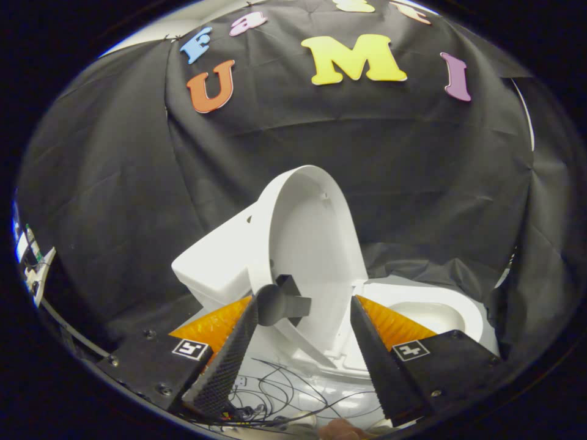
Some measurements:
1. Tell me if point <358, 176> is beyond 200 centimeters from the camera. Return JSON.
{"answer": false}
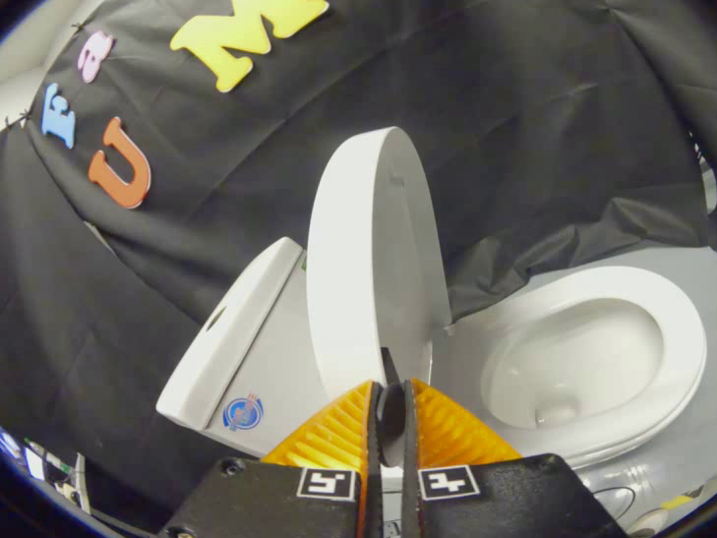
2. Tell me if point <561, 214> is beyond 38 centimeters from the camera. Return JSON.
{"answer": true}
